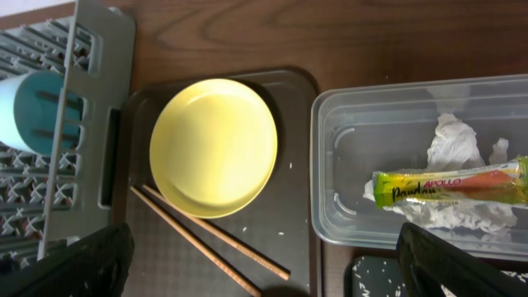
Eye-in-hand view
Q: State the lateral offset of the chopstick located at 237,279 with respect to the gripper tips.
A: Left: 32 mm
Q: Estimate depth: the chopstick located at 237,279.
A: 335 mm
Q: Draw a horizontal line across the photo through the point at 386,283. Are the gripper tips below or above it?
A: Above
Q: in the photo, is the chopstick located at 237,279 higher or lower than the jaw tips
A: Lower
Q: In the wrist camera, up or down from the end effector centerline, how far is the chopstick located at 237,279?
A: Down: 219 mm
